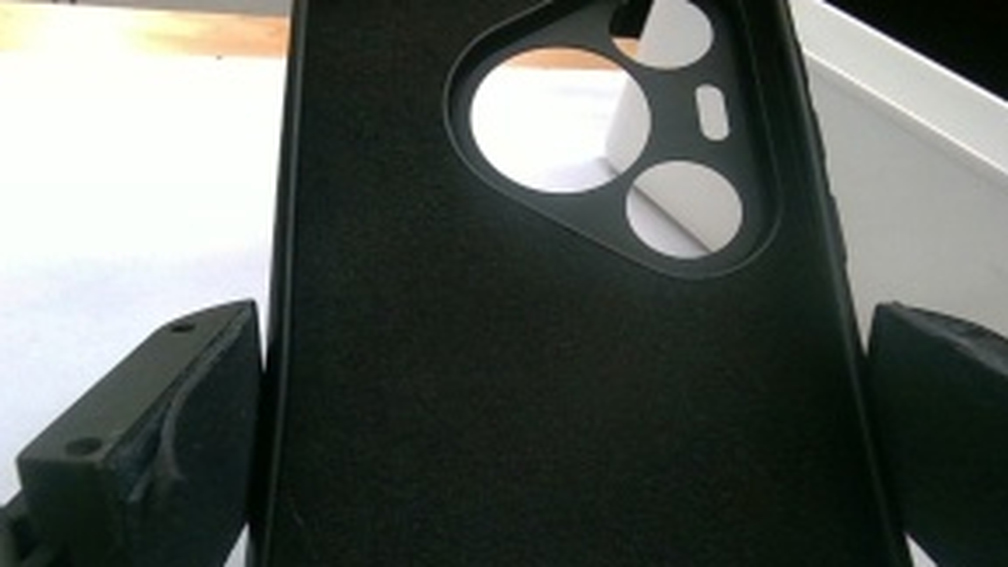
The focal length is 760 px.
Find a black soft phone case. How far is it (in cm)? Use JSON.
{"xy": [582, 561], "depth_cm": 8.2}
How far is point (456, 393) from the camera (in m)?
0.091
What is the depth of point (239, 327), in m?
0.085
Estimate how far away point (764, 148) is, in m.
0.101
